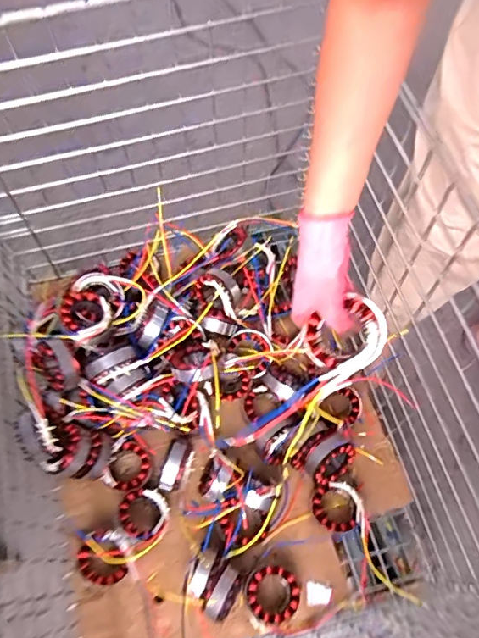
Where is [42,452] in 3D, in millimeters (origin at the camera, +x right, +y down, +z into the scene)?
(-304, 211, 721)

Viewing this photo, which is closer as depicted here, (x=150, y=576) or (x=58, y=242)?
(x=150, y=576)

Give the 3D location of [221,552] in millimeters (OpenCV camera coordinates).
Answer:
(-28, 369, 713)

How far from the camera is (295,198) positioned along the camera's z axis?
3.302 ft

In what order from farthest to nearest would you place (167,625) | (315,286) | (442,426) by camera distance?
(167,625)
(442,426)
(315,286)

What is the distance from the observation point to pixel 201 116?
0.793 metres

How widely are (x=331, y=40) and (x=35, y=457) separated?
2.171ft

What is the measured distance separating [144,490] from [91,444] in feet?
0.390

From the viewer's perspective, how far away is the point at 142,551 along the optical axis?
72.3cm

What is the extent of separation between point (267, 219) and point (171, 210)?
213 millimetres

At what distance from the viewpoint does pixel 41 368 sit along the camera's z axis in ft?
2.592

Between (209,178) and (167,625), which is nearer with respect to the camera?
(167,625)

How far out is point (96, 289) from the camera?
0.881 metres

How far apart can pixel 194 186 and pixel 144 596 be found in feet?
2.333

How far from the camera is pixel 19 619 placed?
0.573 metres

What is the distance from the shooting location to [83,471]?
29.63 inches

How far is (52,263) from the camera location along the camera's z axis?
96.9 cm

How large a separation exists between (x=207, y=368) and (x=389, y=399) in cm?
31.1

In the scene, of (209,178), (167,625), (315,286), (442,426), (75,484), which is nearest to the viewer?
(315,286)

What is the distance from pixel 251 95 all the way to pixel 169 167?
0.176 meters

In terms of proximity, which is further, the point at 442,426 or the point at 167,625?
the point at 167,625

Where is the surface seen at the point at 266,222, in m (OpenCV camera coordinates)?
(0.056, -0.193, 1.046)

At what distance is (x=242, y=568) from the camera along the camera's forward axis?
71.1 centimetres
